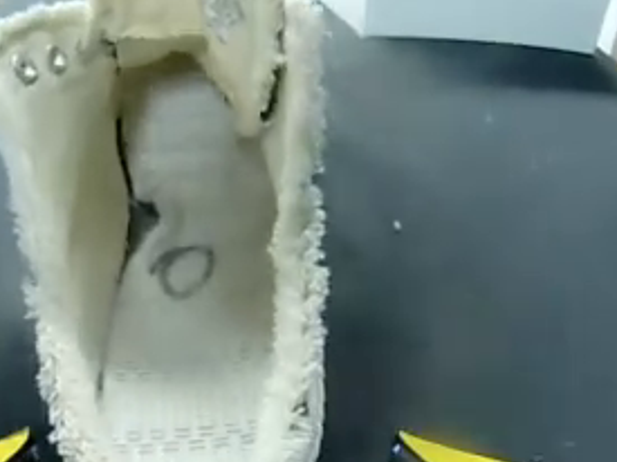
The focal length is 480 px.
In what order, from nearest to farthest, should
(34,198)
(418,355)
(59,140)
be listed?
(34,198) → (59,140) → (418,355)

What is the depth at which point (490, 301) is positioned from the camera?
184 mm

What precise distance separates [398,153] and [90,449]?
203 millimetres

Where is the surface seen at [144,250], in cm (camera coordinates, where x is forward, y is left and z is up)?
(17.0, 6.1, -0.7)

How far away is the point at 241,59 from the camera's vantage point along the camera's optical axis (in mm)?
151

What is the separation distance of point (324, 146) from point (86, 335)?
0.157 metres

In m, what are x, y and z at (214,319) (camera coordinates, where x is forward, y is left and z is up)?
(0.153, 0.031, -0.029)

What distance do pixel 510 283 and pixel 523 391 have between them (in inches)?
1.96

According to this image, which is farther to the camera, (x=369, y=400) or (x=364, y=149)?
(x=364, y=149)

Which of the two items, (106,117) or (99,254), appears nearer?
(99,254)

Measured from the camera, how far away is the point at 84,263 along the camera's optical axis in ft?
0.442

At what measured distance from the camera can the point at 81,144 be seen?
0.484 feet

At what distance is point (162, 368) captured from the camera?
138 millimetres

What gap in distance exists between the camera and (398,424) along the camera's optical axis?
145 mm

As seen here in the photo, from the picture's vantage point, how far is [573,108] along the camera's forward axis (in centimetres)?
31.8

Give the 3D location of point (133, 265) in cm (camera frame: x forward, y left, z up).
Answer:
(16.4, 6.4, -1.2)

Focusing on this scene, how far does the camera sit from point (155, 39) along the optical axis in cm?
17.0

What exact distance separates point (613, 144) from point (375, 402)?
276 mm

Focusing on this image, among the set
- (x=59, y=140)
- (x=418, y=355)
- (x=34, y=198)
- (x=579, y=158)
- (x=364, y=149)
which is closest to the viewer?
(x=34, y=198)

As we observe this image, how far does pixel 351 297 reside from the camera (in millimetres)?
178

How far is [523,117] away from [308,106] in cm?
23.3

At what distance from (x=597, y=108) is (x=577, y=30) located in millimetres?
131

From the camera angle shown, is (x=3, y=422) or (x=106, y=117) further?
(x=106, y=117)
